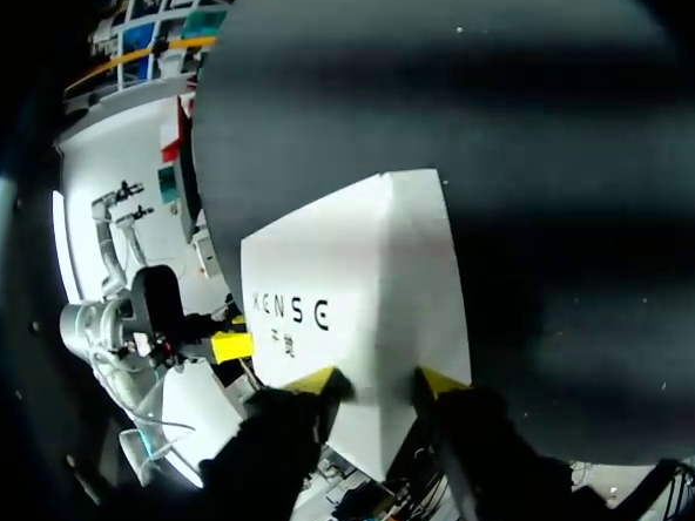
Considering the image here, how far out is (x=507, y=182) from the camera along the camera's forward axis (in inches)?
3.53

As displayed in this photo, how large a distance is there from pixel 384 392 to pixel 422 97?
14.2 cm

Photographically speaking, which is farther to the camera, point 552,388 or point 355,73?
point 355,73

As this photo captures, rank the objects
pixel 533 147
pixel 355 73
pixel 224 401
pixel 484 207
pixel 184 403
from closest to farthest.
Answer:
1. pixel 533 147
2. pixel 484 207
3. pixel 355 73
4. pixel 184 403
5. pixel 224 401

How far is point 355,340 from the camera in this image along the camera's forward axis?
0.308 feet

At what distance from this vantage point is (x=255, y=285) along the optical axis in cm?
20.3

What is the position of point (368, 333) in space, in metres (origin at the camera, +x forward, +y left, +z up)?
(0.088, -0.007, -0.027)

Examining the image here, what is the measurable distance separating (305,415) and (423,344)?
57 millimetres

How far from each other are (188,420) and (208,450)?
0.609m

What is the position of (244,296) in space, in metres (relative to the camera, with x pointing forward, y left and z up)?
(0.235, 0.106, -0.035)

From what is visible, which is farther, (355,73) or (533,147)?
(355,73)

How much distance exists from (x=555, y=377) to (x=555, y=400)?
0.071 ft

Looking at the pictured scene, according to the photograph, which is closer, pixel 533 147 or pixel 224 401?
pixel 533 147

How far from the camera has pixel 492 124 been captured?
0.278 feet

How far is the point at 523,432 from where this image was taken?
11.2cm

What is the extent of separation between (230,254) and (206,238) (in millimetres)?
2404

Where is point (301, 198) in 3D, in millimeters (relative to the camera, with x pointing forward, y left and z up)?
(220, 43, 57)

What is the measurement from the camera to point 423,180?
0.100 m

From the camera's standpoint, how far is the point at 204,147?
480 millimetres

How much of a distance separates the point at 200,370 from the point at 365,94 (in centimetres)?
339.6

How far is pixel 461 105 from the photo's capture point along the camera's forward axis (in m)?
0.092

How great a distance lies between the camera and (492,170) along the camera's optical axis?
94 millimetres

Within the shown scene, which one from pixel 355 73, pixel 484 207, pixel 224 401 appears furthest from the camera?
pixel 224 401
